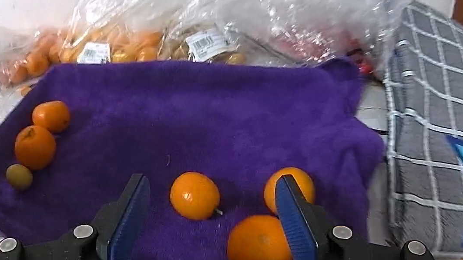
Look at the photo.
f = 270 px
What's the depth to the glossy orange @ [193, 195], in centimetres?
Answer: about 16.6cm
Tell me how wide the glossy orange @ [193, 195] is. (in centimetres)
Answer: about 3.3cm
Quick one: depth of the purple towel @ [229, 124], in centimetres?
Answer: about 24.7cm
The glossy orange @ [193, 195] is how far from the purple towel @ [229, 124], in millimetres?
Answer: about 96mm
